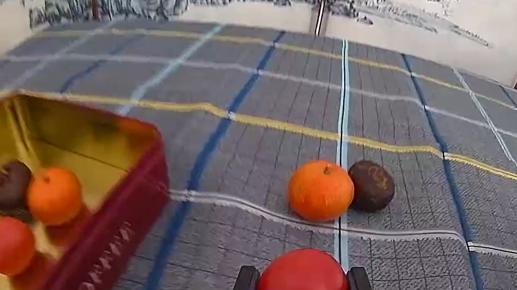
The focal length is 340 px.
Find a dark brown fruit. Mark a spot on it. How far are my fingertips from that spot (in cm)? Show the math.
Where the fingertips would meet: at (303, 278), depth ≈ 13.1 cm
Dark brown fruit: at (371, 186), depth ≈ 22.6 cm
Ahead = object depth − fingertip depth = 22.6 − 13.1 = 9.5 cm
Right of the fingertips ≈ 4.6 cm
Down from the fingertips ≈ -3.8 cm
Straight-line distance = √(ahead² + right² + down²) = √(9.5² + 4.6² + (-3.8)²) = 11.2 cm
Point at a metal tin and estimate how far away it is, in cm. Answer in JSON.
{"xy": [98, 256], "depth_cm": 13.8}
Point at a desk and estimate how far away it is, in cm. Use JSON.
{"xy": [415, 104], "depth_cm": 38.7}
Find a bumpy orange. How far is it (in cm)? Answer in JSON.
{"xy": [320, 189], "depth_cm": 20.4}
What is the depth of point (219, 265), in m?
0.184
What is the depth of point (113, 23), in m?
0.479
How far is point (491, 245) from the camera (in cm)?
23.1
